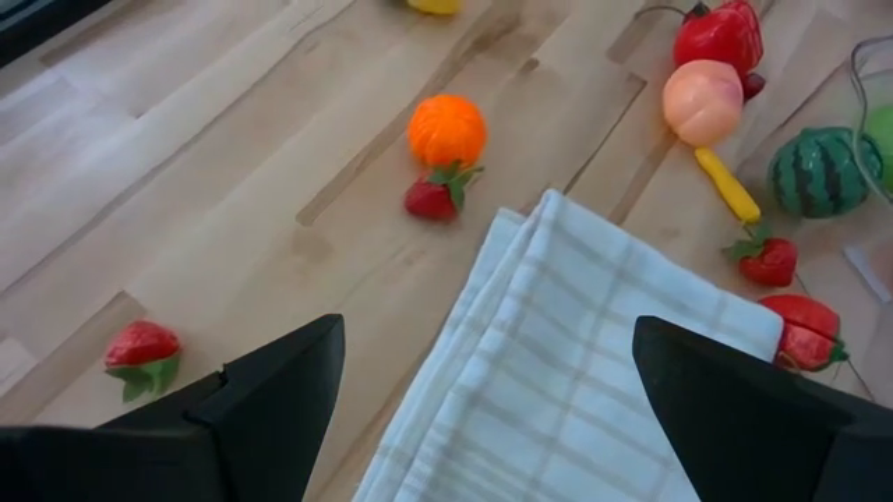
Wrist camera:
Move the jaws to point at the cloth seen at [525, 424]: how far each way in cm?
2.9 centimetres to the right, then 10.9 centimetres down

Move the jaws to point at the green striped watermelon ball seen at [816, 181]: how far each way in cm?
23.4 centimetres to the right, then 0.0 centimetres up

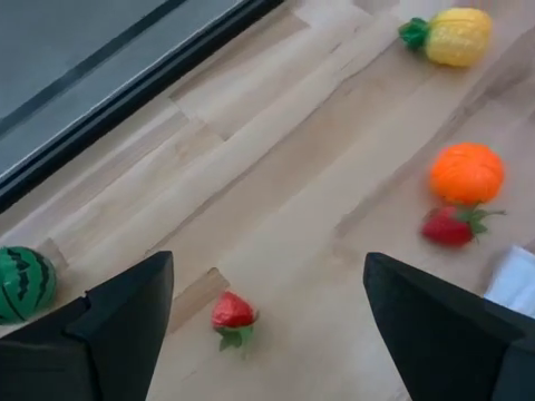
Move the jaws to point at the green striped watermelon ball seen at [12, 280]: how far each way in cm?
18.1 centimetres to the left, then 9.2 centimetres down

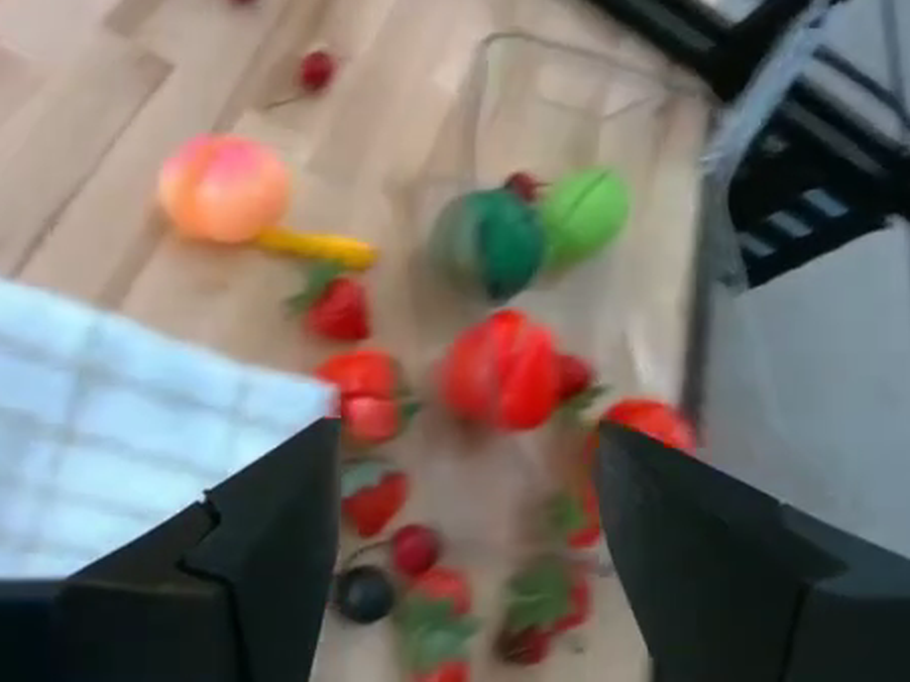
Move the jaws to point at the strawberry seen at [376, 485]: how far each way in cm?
2.6 centimetres to the left, then 10.5 centimetres down

